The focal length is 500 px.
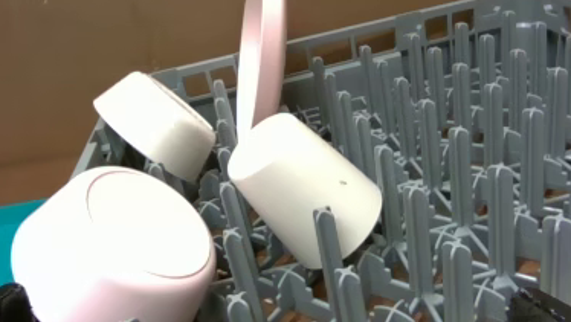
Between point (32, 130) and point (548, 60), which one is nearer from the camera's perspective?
point (548, 60)

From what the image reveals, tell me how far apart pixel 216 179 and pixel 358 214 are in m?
0.18

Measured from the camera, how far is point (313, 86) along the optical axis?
1.851ft

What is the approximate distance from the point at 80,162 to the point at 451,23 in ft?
1.39

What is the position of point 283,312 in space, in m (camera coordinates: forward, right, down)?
(0.325, -0.002, 0.097)

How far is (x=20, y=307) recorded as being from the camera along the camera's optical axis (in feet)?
0.30

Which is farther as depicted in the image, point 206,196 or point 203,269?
point 206,196

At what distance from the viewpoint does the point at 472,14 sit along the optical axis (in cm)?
56.2

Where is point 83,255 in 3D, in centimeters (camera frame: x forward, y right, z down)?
(24.3, -10.0, 4.6)

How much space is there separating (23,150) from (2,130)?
0.121 ft

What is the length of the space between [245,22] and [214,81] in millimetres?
78

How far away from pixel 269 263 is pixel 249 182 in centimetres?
9.3

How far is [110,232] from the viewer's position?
0.842 feet

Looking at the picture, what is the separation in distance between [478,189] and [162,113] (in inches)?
10.10

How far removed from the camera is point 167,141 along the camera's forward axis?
402 millimetres

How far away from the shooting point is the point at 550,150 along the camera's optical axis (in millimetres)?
413

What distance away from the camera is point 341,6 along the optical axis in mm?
568

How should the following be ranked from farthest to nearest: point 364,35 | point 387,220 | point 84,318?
point 364,35, point 387,220, point 84,318

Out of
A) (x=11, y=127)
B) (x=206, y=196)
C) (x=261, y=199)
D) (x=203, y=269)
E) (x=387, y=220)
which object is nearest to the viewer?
(x=203, y=269)

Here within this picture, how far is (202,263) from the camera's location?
0.28m

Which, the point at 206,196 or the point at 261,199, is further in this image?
the point at 206,196

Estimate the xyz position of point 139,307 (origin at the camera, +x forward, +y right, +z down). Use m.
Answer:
(0.248, -0.073, 0.073)

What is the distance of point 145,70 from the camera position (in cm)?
59.7
